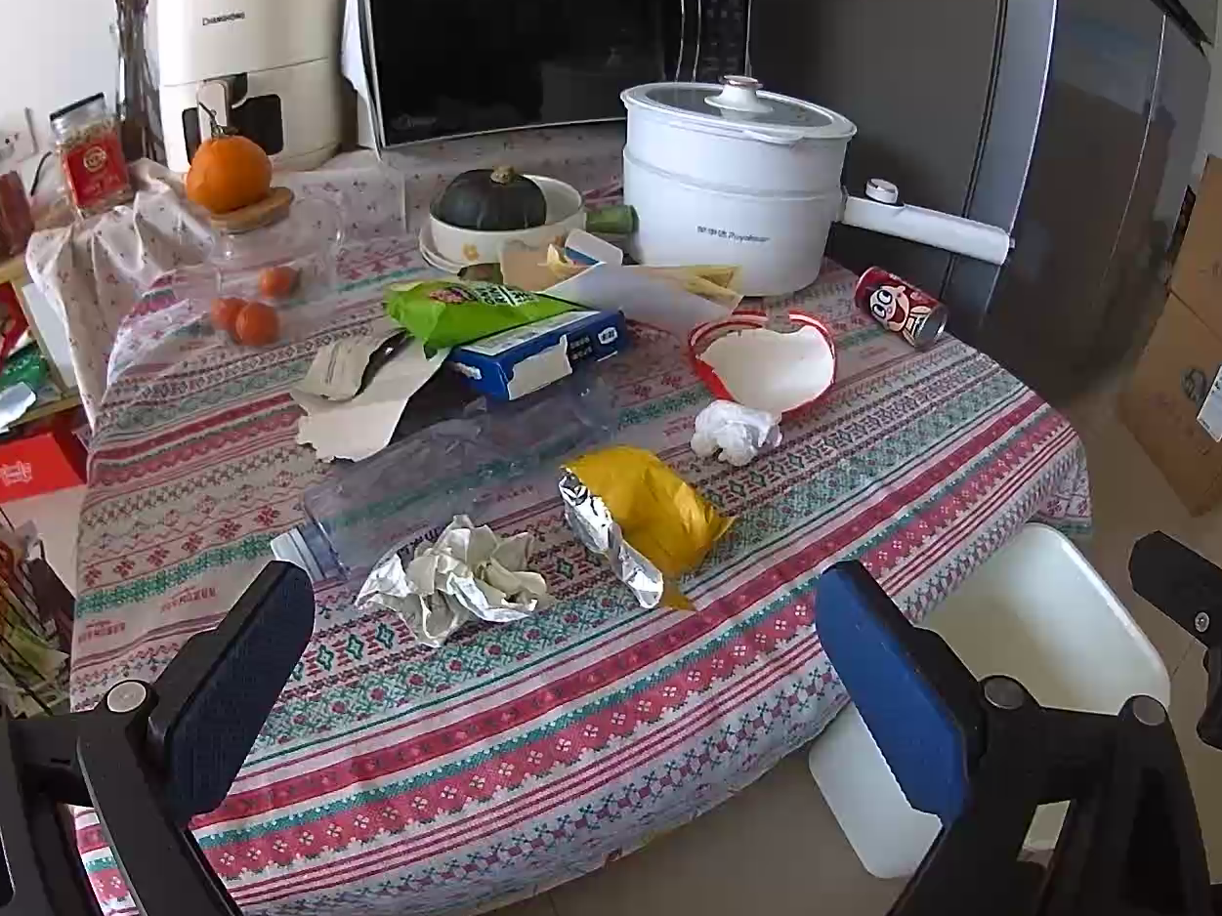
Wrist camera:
### At which pixel can you see the red can, and how far away, in cm? Answer "unknown" if you can't see it.
(901,306), 49.6 centimeters

### Locate the torn red-rimmed paper bowl and estimate the distance from the camera (cm). Answer "unknown" if you can't see it.
(768,361), 48.3 centimeters

### Point to a crumpled foil-paper ball, then give the depth in cm. Answer "unknown" if you can't see it.
(459,578), 26.7 centimeters

